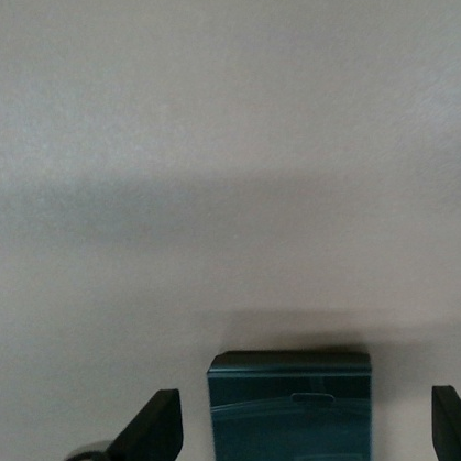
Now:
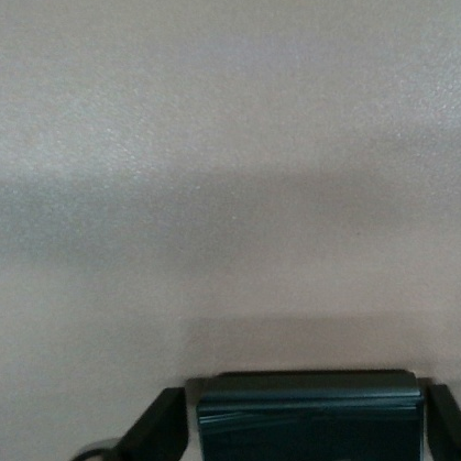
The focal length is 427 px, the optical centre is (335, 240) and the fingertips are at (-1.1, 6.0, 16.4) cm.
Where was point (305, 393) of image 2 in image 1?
[293, 367]
